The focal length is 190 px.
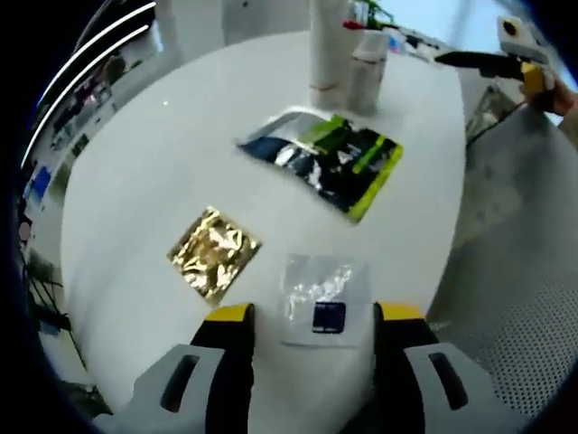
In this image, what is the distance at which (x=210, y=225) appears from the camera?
0.149 meters

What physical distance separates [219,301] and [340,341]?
9.1 centimetres

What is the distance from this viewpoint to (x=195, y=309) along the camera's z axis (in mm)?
118

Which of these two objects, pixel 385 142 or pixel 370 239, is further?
pixel 385 142

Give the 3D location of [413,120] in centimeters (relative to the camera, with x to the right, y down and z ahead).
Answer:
(16.0, -15.3, 22.6)

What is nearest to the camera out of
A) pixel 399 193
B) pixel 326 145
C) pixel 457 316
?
pixel 457 316

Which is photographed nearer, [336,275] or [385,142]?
[336,275]

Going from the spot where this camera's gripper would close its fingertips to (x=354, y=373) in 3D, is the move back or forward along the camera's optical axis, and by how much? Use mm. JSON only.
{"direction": "back", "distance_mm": 25}

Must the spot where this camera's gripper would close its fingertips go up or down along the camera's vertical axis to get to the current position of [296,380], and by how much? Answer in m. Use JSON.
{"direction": "down", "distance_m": 0.057}

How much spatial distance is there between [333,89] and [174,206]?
0.766 ft

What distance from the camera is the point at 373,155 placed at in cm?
18.2

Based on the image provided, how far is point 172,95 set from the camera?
1.041 ft

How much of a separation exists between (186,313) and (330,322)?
0.110 m

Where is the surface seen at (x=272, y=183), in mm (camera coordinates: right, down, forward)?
(-31, -35, 168)

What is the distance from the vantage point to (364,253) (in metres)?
0.139

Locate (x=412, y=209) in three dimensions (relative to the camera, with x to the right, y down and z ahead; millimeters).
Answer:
(96, -12, 156)

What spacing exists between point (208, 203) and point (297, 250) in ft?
0.309

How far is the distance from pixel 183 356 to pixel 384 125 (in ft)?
0.943

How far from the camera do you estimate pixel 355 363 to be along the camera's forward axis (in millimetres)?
103

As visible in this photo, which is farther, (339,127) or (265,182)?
(339,127)

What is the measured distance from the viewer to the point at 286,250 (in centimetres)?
14.0

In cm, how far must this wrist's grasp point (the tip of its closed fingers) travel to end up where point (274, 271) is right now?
2.7

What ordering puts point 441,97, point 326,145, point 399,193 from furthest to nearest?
point 441,97, point 326,145, point 399,193

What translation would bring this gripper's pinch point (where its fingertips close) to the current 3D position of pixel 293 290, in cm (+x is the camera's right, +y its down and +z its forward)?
(-0.7, -0.3, 0.3)

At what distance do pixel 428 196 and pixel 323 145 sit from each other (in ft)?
0.392

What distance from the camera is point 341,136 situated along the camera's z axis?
19.4cm

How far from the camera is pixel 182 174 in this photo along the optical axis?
0.178 m
